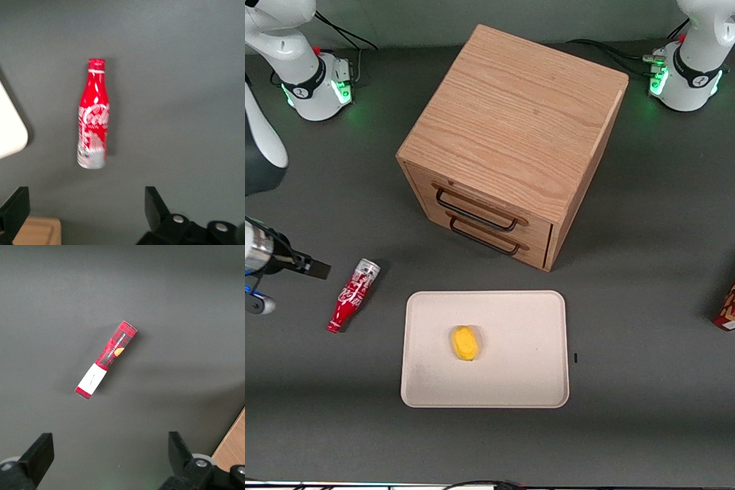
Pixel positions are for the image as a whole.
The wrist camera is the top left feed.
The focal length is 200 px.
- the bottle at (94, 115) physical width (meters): 0.052
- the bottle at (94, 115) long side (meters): 0.187
